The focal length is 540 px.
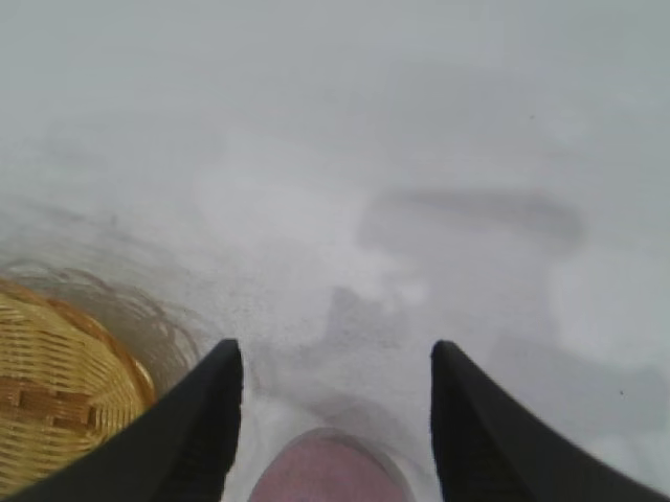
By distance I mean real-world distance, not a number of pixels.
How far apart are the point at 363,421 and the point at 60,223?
168 millimetres

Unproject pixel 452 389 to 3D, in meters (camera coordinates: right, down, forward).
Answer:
(0.022, 0.028, 0.102)

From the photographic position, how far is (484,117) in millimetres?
216

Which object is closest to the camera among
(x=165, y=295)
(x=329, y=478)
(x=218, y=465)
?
(x=218, y=465)

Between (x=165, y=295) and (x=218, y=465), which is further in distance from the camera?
(x=165, y=295)

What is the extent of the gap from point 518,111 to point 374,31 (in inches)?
2.74

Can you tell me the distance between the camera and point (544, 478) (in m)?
0.07

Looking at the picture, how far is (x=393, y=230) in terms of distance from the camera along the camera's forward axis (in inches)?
8.70

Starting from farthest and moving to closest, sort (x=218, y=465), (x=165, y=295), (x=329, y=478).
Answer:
(x=165, y=295)
(x=329, y=478)
(x=218, y=465)

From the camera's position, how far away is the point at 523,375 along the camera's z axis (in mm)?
205

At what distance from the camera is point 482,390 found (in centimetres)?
9.7

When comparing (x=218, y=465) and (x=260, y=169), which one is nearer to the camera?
(x=218, y=465)

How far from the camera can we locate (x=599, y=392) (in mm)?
199

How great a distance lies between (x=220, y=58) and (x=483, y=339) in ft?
0.55

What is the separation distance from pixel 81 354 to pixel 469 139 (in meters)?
0.18

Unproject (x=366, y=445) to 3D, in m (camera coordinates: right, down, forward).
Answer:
(0.011, 0.082, 0.216)

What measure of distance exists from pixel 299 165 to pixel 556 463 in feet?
0.58

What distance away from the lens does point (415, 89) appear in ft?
0.73

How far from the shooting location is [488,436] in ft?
0.28

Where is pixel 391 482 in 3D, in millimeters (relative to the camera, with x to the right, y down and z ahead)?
(20, 92, 204)

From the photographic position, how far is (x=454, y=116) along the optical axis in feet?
0.72

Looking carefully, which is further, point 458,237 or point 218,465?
point 458,237

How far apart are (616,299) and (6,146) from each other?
11.11 inches
